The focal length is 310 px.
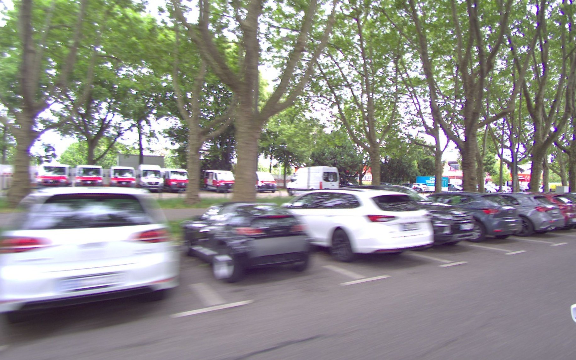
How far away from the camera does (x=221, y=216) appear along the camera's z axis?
520 cm

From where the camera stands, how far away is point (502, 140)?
39081mm

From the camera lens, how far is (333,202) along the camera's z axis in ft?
21.9

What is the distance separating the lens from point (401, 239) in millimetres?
5799

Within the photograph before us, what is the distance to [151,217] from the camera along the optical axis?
365 centimetres

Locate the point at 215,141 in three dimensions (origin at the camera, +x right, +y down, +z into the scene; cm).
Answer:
(-972, -487, 4133)

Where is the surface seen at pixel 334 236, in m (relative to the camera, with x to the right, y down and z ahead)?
(0.98, 1.13, 6.52)

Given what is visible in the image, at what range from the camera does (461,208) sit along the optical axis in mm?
7852

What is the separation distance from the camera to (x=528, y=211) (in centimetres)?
1017

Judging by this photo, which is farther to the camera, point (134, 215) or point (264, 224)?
point (264, 224)

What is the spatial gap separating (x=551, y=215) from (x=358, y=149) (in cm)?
4099

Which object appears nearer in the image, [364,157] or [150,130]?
[150,130]

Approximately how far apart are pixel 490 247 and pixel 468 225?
2.19 feet

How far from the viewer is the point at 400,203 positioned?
5.99 m

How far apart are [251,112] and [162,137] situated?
3758 cm

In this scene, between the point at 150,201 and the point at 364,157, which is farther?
the point at 364,157

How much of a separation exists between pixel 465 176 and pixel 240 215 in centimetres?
1600

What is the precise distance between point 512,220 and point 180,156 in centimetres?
3439

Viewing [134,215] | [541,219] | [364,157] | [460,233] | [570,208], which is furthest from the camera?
[364,157]

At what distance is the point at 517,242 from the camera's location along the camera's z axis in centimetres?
836

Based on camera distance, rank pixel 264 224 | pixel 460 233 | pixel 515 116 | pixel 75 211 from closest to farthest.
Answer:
pixel 75 211
pixel 264 224
pixel 460 233
pixel 515 116

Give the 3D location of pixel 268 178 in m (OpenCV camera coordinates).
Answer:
(-2.27, -0.18, 35.54)

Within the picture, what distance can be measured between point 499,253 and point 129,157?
152ft
